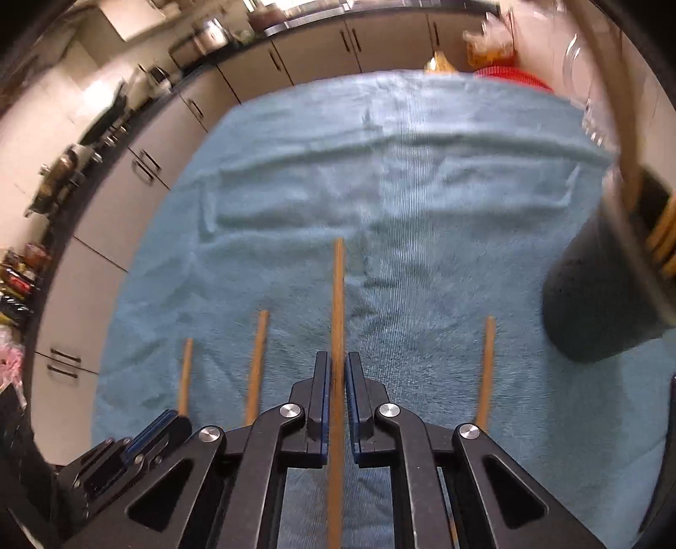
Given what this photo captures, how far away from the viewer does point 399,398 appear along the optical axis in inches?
5.13

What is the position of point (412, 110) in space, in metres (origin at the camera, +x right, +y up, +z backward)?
(0.089, 0.204, -0.229)

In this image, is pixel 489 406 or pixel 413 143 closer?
pixel 489 406

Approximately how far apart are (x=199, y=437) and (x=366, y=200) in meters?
0.18

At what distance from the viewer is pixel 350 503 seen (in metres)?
0.11

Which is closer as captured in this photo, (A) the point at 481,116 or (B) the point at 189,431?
(B) the point at 189,431

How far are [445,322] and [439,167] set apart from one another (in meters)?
0.13

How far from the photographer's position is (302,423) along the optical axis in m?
0.07

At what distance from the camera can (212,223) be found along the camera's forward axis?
0.768ft

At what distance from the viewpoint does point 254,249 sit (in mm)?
202

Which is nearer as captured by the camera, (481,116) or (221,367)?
(221,367)

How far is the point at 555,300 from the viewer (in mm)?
106

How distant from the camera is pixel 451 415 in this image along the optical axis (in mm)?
118

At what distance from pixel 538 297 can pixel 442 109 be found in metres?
0.23

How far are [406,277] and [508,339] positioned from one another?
7.5cm

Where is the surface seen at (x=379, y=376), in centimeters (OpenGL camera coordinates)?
(2.6, -4.7, -13.9)

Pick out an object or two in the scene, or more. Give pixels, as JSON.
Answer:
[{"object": "black holder cup", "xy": [600, 286]}]

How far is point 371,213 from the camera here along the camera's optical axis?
18.4 centimetres
